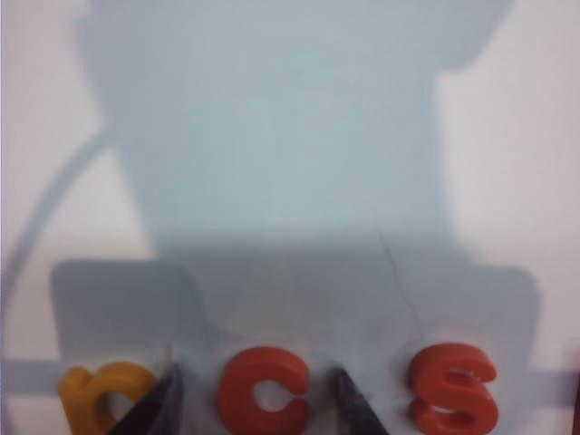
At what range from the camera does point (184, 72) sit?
8.5 centimetres

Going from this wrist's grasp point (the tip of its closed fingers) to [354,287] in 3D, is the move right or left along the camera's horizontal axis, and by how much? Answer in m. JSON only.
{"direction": "right", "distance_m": 0.023}

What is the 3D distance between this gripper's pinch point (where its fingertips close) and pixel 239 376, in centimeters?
0.5

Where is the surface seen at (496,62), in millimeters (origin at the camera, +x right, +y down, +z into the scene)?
(40, -31, 83)

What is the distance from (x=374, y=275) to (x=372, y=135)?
0.032 m

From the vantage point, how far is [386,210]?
0.301 feet

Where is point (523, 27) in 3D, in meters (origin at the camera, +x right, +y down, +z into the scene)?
(0.045, -0.037, 0.082)

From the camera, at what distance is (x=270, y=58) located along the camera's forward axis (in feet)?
0.277

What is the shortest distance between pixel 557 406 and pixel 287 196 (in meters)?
0.086

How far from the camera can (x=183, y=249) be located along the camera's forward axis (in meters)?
0.095

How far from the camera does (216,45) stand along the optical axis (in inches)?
3.31

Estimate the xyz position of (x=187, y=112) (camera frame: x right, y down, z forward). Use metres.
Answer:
(-0.023, -0.022, 0.087)

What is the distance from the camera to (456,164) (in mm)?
89

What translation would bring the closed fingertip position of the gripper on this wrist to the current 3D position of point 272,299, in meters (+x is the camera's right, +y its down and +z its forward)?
(0.003, -0.017, 0.002)

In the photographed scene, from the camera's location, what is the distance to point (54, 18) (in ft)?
0.273

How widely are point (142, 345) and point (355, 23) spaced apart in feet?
0.289

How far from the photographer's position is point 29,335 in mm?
102

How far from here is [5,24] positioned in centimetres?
8.4

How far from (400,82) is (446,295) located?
0.049 metres

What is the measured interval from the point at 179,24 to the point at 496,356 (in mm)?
103

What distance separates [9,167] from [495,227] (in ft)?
0.355
